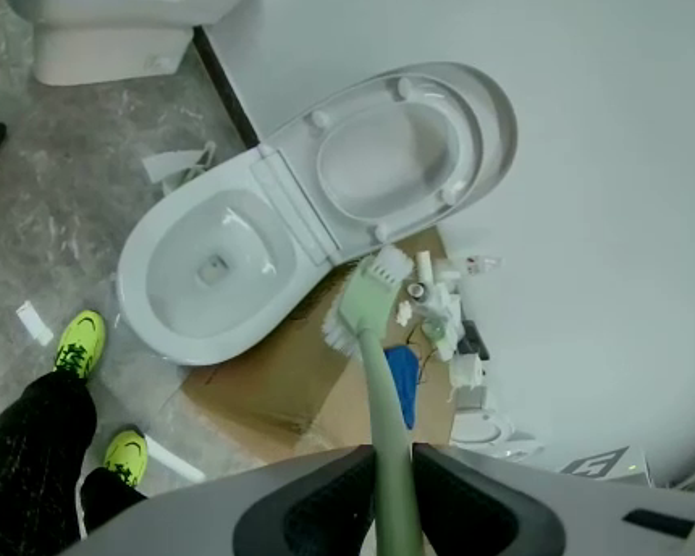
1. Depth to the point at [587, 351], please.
Approx. 0.534 m.
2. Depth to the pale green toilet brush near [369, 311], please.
Approx. 0.208 m.
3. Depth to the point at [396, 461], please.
Approx. 0.086 m.
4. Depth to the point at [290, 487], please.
Approx. 0.060 m.
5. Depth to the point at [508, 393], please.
Approx. 0.720 m.
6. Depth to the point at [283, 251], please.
Approx. 0.535 m.
